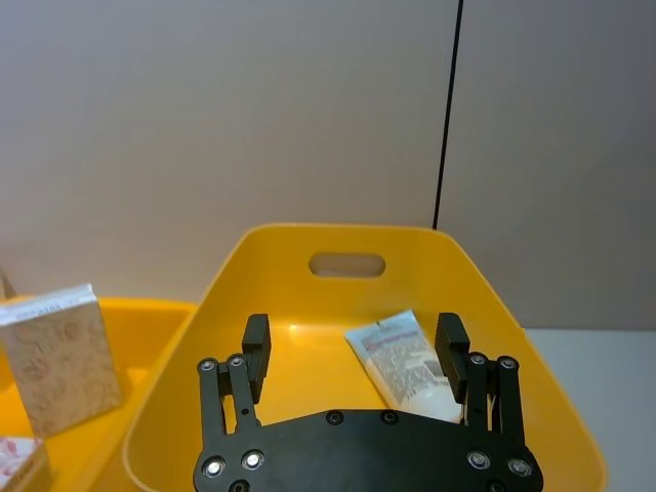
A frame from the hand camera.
Compared to the pale-blue squeeze tube near (403, 360), how much farther from the lens is the tall yellow bin near (297, 297)? (Unit: inches) Number only. -> 4
What's the distance from my viewpoint to the point at (244, 404)? (Unit: inches) Number only. -> 5
Say whether the point at (280, 162) sits closer to the lens than the point at (236, 469) does. -> no
between the point at (214, 334) and the point at (91, 84) which is further from camera -> point at (91, 84)
Next, the distance between the pale-blue squeeze tube near (403, 360) and the tall yellow bin near (297, 297). (Unit: inches) Number only. -> 6
